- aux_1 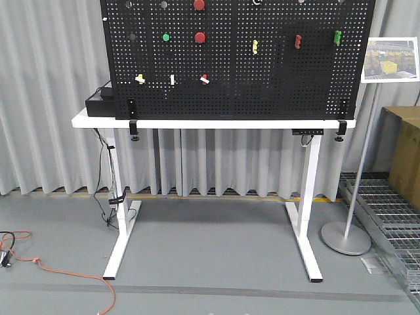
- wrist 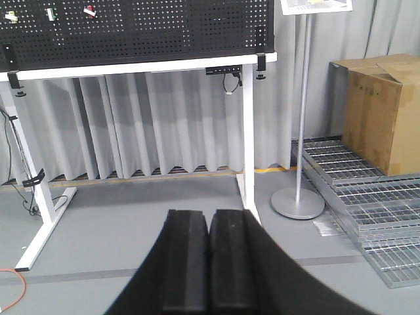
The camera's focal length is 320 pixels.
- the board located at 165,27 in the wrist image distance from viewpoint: 114.0 cm
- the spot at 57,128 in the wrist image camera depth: 199.9 cm
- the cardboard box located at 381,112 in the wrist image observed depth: 155.5 cm
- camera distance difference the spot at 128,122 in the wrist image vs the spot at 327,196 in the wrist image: 33.6 cm
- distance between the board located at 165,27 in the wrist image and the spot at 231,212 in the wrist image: 112.8 cm
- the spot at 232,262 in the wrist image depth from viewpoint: 8.9 cm
